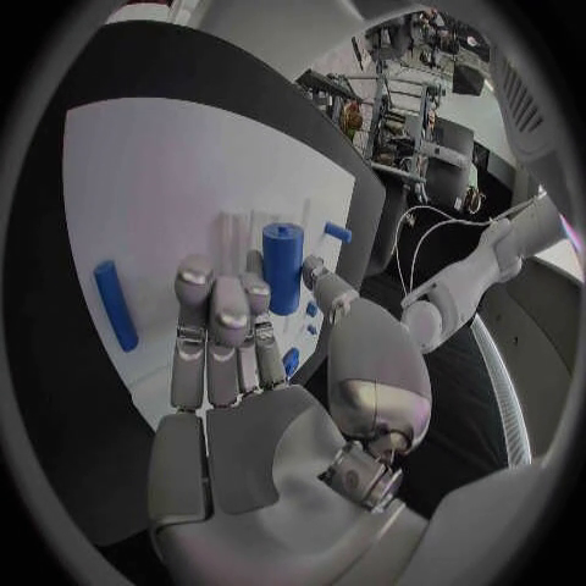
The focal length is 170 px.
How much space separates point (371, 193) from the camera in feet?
1.330

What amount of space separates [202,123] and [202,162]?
2.3 centimetres

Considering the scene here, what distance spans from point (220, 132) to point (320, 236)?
0.189 metres

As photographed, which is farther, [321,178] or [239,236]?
[321,178]

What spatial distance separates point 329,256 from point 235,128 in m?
0.245

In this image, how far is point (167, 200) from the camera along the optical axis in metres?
0.087

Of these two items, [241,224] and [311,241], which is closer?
[241,224]

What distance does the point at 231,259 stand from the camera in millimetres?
146

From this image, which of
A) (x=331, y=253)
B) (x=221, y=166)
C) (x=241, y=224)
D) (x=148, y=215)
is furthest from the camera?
(x=331, y=253)

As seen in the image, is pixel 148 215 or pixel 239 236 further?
pixel 239 236

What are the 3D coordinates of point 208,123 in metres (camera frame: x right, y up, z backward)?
(-0.057, 0.096, -0.085)

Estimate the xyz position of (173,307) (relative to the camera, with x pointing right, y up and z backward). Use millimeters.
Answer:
(-94, -10, -116)

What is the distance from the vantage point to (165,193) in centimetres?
8.4

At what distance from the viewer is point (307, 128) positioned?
0.506ft

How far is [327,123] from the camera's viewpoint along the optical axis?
0.174 meters

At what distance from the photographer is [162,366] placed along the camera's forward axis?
0.122 metres

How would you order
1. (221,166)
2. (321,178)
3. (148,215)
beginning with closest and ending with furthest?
1. (148,215)
2. (221,166)
3. (321,178)

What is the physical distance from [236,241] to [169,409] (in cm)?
17.0

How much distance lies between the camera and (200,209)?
0.354 feet

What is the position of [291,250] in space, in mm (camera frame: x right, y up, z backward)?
(3, 26, -127)

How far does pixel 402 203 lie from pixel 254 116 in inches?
57.58

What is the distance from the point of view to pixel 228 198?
0.401 feet

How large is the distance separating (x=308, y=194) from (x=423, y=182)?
3.766 feet
